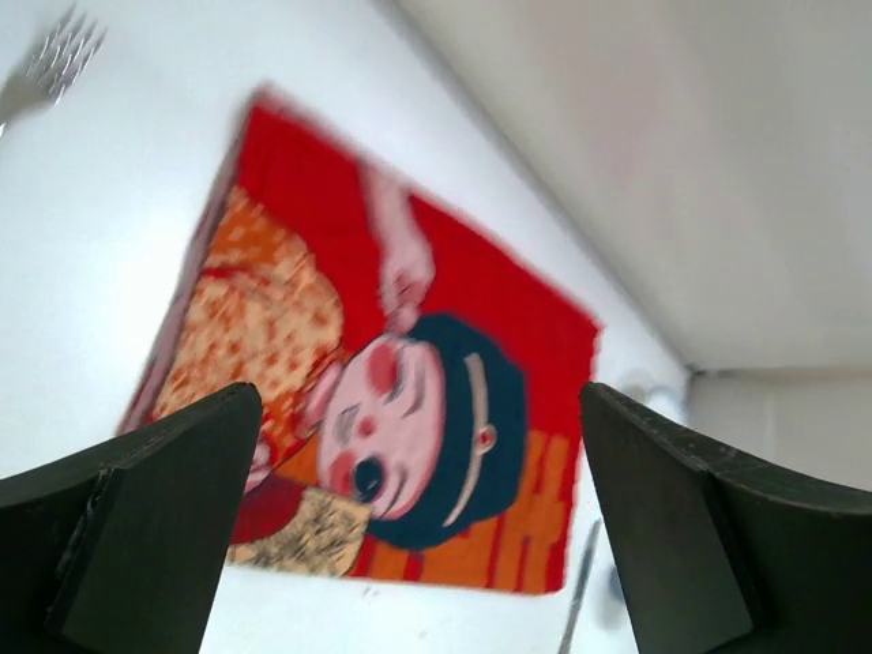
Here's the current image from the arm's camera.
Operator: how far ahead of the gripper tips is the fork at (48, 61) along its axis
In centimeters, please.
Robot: 26.2 cm in the pointing direction.
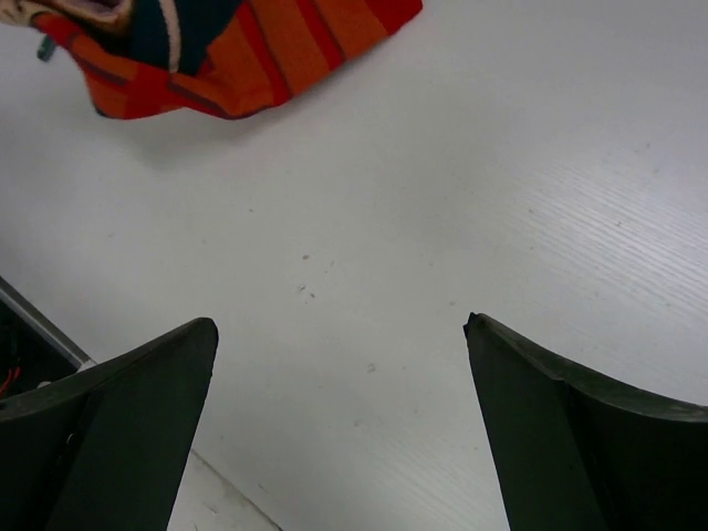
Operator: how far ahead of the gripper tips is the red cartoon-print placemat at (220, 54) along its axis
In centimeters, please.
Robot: 27.5 cm in the pointing direction.
